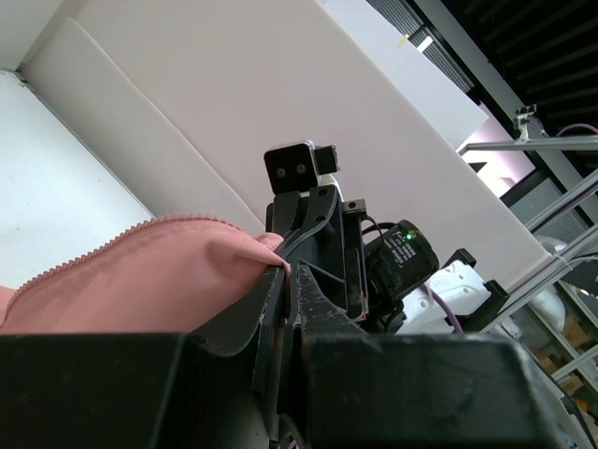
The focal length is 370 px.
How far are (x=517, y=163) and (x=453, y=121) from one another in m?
2.90

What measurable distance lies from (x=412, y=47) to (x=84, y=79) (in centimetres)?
171.0

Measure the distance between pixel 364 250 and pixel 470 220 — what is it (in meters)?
0.51

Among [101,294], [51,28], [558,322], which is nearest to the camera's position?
[101,294]

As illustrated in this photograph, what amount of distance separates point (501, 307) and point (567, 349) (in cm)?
510.8

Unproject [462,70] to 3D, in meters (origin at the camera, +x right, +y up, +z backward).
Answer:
(1.858, 1.832, -4.174)

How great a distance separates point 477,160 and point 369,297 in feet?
7.35

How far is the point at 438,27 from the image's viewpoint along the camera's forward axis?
4094 millimetres

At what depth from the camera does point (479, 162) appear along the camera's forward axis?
2174 mm

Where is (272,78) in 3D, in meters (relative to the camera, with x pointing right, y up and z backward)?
(-0.058, 0.301, -0.723)

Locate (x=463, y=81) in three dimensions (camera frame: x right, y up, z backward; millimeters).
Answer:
(1876, 1709, -4192)

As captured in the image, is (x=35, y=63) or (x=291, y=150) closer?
(x=291, y=150)

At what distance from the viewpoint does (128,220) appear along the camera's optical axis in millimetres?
662

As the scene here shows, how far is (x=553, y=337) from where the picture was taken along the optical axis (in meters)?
4.47

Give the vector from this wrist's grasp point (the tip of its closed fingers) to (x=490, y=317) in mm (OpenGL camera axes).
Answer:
(272, -107, -363)

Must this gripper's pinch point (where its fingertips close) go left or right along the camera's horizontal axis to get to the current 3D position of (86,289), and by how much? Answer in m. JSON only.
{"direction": "left", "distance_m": 0.072}

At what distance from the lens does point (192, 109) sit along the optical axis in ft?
2.44

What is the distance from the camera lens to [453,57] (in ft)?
13.62

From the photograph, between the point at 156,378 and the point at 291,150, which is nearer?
the point at 156,378

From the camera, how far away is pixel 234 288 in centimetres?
13.7

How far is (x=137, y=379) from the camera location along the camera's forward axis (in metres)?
0.03

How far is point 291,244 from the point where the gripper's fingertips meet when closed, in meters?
0.05

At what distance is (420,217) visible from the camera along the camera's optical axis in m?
0.76

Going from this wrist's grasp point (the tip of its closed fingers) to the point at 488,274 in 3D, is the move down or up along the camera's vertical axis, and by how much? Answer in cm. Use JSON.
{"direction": "down", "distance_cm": 7.9}

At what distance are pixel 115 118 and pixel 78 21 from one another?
0.20 m

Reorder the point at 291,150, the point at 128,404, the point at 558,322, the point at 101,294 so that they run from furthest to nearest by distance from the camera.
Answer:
the point at 558,322
the point at 291,150
the point at 101,294
the point at 128,404

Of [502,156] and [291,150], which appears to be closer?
[291,150]
